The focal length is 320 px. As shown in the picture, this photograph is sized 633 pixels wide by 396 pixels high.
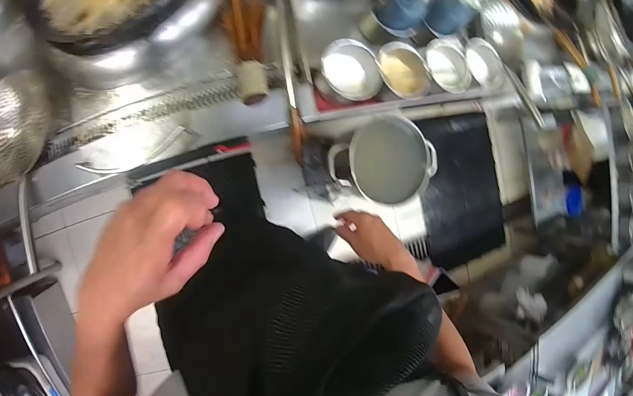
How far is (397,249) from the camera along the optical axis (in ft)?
1.63

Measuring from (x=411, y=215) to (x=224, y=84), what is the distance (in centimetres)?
125.6

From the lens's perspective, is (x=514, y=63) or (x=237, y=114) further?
(x=514, y=63)

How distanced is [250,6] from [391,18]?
0.31 metres

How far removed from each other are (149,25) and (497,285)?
1965mm

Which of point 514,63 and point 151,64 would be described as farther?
point 514,63

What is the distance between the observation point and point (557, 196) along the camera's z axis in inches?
60.70

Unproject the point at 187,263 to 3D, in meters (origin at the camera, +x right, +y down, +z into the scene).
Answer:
(-0.105, 0.051, 0.239)

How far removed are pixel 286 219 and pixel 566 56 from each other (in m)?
1.49

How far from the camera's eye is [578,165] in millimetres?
1395

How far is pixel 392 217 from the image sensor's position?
164.6 centimetres

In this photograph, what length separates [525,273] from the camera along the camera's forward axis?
61.06 inches

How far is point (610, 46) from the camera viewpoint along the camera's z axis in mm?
876

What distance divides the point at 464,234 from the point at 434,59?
137.4cm

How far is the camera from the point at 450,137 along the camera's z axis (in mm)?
1684

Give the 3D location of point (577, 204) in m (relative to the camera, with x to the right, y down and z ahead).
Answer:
(1.642, 0.034, 1.517)

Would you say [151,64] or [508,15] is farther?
[508,15]

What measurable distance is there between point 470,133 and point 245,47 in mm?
1557

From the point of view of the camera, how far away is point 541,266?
154.2 cm

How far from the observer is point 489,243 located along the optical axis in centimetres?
174.7

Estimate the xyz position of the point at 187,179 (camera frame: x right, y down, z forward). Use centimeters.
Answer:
(-10.5, -1.5, 24.3)
